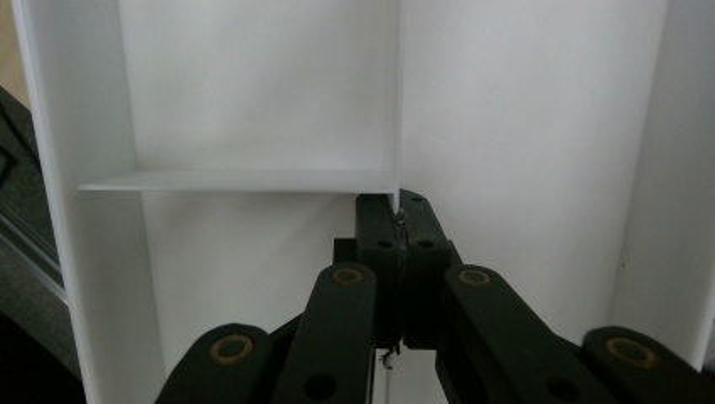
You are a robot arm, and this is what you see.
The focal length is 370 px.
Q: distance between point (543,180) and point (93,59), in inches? approx 7.5 inches
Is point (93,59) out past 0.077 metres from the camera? Yes.
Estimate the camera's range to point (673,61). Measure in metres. Around 0.140 metres.
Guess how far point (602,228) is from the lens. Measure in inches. Somewhere near 6.6 inches.
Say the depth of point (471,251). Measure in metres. Point (471,251) sits about 0.170 metres away.
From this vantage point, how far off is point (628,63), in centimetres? Maybe 15.0 centimetres.
